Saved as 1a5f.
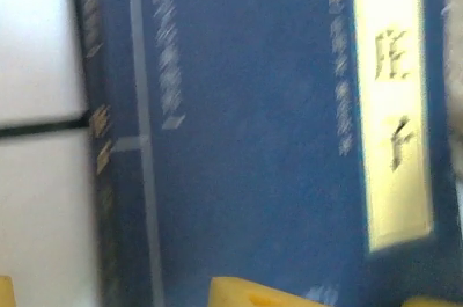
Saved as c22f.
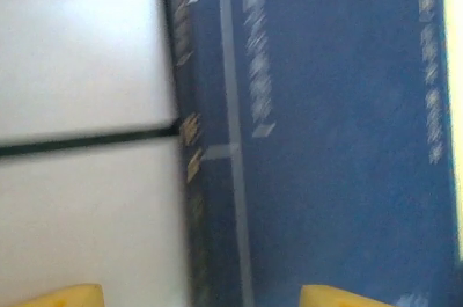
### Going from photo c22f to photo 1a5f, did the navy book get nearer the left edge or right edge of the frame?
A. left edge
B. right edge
A

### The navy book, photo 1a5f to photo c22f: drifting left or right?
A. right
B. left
A

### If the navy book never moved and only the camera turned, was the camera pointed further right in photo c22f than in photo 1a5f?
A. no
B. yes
A

